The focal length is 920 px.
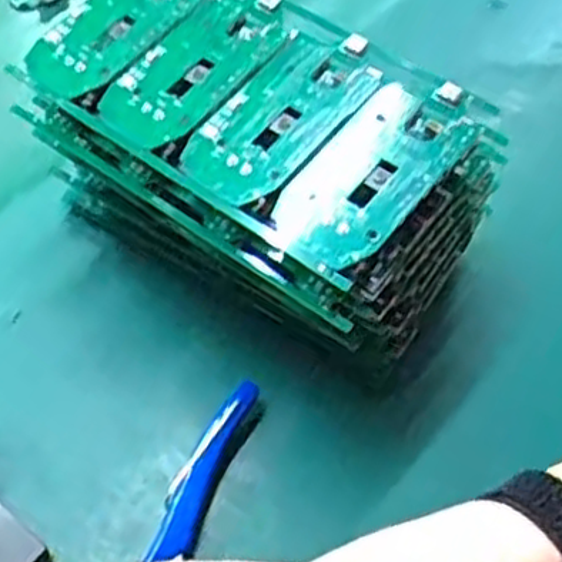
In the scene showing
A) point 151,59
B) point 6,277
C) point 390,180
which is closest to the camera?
point 390,180

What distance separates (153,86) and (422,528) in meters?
0.210

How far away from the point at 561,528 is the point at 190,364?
0.185m

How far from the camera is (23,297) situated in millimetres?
447

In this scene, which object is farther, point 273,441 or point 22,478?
point 273,441

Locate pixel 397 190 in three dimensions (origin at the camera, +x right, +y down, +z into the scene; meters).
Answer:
(0.046, -0.036, 0.365)

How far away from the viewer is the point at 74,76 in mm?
399

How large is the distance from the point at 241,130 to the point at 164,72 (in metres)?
0.049

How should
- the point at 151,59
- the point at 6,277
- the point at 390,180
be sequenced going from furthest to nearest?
the point at 6,277
the point at 151,59
the point at 390,180

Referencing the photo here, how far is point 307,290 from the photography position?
36.7cm

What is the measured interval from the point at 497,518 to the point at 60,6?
1.467ft

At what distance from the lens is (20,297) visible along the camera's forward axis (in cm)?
44.6

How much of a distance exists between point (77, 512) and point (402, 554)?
0.456ft

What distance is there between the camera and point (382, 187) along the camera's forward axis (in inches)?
14.39

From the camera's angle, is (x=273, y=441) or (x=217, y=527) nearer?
(x=217, y=527)

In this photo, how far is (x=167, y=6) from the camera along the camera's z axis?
421mm

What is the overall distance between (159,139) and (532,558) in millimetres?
211

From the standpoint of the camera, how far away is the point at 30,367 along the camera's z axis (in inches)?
16.48

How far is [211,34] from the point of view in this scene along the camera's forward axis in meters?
0.407

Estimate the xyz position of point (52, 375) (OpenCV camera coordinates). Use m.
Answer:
(-0.105, 0.043, 0.420)

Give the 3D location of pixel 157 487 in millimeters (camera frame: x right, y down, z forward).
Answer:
(-52, 85, 389)

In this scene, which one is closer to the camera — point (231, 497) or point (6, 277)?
point (231, 497)

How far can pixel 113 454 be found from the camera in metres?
0.400
